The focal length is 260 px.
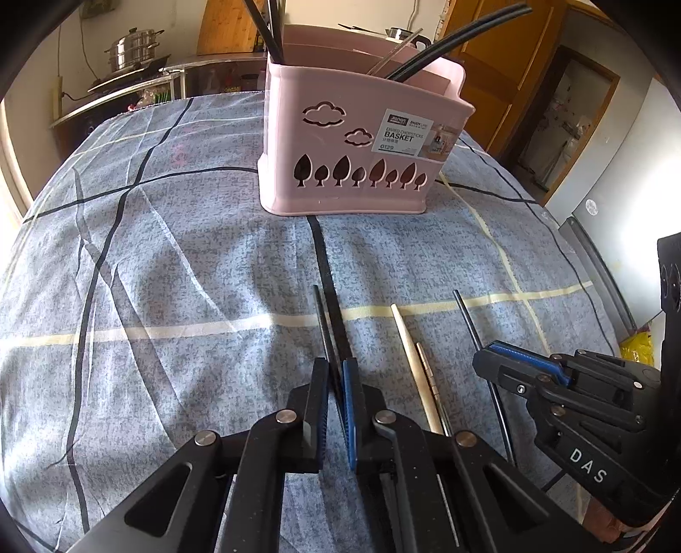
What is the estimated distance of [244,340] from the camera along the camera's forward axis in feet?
0.417

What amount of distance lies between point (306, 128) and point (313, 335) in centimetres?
12.3

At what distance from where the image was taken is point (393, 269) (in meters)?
0.174

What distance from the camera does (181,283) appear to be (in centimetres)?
13.5

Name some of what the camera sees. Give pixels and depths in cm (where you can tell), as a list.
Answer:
- wooden chopstick (410, 353): 14.0 cm
- black chopstick (321, 319): 14.3 cm
- steamer pot (131, 51)
- pink chopstick basket (362, 141): 15.0 cm
- cloth-covered table (170, 255): 14.3 cm

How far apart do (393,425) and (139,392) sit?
0.120 m

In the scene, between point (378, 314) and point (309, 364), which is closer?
point (309, 364)

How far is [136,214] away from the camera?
0.510 ft

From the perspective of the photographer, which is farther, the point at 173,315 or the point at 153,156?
the point at 153,156

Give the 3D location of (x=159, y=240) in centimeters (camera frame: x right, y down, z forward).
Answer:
(-12.2, -4.0, 14.7)

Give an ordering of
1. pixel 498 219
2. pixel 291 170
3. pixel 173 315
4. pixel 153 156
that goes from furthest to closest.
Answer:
pixel 498 219 → pixel 153 156 → pixel 291 170 → pixel 173 315

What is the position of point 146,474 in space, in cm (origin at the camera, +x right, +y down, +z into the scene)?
(-9.2, 8.5, 7.8)

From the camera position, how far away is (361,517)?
0.091 meters

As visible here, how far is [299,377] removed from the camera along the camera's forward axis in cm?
12.3

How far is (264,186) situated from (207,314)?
0.364 feet

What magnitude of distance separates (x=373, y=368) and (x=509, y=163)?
3454mm

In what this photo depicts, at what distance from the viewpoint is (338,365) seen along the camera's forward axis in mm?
130

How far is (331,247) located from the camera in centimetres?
17.1
